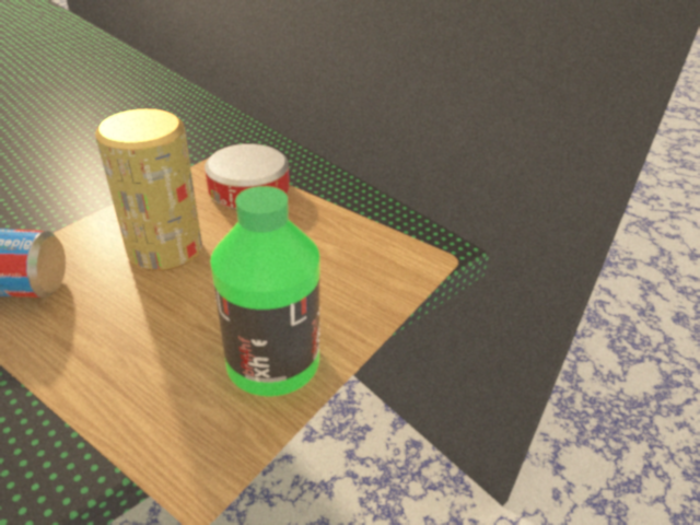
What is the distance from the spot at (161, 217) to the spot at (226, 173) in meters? 0.12 m
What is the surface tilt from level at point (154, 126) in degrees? 0 deg
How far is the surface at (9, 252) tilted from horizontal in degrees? 32 deg
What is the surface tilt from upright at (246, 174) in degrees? 89 deg
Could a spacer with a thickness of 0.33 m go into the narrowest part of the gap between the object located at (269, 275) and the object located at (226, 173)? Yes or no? No
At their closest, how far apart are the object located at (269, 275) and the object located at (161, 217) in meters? 0.10 m
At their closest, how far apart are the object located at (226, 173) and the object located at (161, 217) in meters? 0.05 m
